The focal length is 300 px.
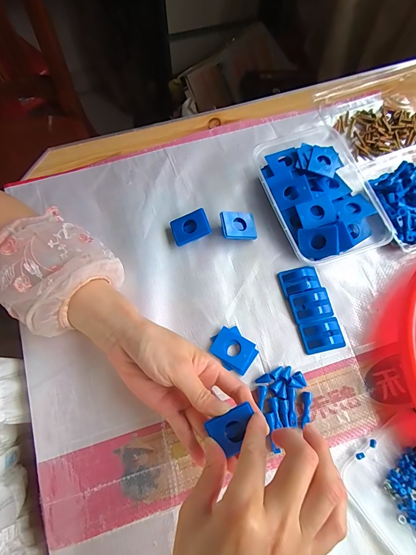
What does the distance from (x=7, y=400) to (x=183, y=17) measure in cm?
113.2

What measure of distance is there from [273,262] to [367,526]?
0.274m

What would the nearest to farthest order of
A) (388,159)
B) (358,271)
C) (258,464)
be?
(258,464), (358,271), (388,159)

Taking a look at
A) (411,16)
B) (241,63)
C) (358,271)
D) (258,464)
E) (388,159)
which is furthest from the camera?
(241,63)

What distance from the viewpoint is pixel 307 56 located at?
103.4 centimetres

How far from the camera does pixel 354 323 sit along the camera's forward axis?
0.344m

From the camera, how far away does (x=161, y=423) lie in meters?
0.304

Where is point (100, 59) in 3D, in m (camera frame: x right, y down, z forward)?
(-0.424, -0.859, 1.220)

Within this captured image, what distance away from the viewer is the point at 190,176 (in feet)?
1.316

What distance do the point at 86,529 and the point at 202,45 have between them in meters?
1.276

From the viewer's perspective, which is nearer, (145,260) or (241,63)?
(145,260)

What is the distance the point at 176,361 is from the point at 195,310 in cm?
8.7

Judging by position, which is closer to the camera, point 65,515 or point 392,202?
point 65,515

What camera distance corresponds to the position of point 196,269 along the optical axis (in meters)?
0.360

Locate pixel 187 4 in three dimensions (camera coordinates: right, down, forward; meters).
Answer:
(-0.063, -0.803, 0.921)

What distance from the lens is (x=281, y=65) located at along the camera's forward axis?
1.062m

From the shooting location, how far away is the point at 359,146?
423 millimetres

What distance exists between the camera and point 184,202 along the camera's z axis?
39.0cm

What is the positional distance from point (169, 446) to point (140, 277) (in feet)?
0.592

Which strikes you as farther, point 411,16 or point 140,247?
point 411,16

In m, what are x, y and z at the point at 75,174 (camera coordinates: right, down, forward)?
(-0.176, -0.136, 0.404)

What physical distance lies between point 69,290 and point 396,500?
36.2 cm

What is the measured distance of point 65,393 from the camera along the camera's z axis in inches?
12.14
